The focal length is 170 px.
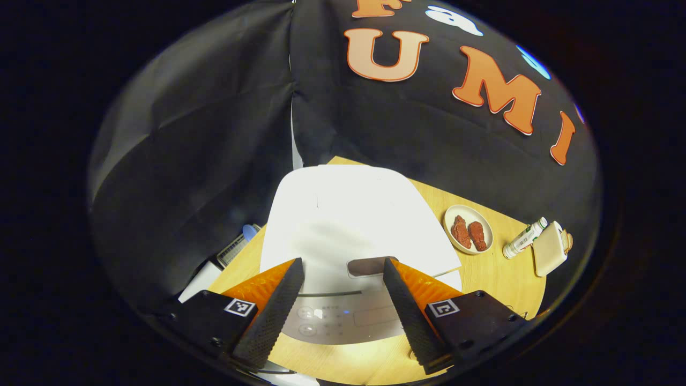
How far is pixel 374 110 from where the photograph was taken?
0.551 metres

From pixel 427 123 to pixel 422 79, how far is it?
0.179 metres

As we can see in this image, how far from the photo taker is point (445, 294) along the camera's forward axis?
8.3 centimetres

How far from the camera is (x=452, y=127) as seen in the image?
447 mm

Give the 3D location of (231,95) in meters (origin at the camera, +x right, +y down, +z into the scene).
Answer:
(-0.392, -0.389, 0.409)

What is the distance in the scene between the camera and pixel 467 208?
0.435 meters

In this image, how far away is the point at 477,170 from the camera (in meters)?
0.487

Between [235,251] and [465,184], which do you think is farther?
[235,251]

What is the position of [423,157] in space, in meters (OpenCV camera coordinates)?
(0.301, -0.153, 0.582)

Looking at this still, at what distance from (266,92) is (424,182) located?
0.783 meters

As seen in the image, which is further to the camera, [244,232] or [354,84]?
[244,232]

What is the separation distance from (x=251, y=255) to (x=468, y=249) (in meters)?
0.521

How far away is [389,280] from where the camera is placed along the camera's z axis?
0.136 m

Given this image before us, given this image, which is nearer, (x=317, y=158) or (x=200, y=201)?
(x=200, y=201)

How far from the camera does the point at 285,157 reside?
34.33 inches

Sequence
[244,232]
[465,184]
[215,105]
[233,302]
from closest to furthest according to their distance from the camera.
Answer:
1. [233,302]
2. [215,105]
3. [465,184]
4. [244,232]

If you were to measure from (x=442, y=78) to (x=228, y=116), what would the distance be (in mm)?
736

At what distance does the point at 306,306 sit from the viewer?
0.450ft

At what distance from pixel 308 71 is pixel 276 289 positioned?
792 mm

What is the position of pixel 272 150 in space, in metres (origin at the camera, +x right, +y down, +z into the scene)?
(-0.342, -0.235, 0.756)

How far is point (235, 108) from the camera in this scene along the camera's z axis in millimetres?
457

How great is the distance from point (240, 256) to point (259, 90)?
2.159 feet

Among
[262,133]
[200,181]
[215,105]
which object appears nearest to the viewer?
[215,105]
